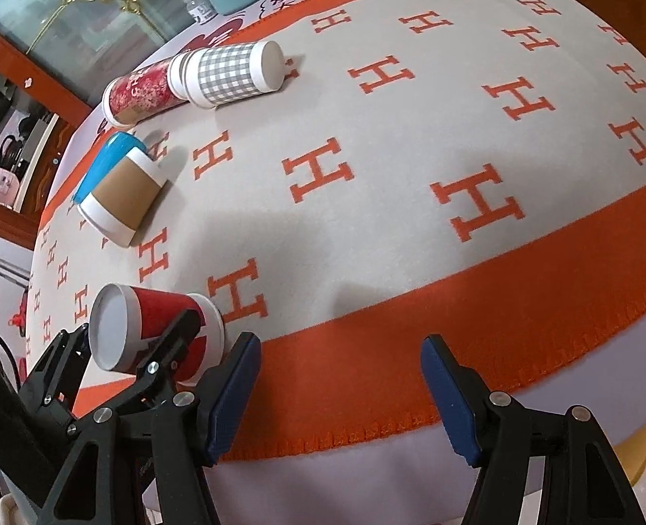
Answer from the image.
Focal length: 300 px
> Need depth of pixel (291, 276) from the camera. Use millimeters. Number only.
190
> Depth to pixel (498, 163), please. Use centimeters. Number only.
16.1
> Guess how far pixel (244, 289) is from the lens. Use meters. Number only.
0.200
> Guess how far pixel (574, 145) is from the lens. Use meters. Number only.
0.143
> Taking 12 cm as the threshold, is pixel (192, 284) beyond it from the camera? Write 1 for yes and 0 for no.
1
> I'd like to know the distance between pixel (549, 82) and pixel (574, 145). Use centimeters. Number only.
7.0
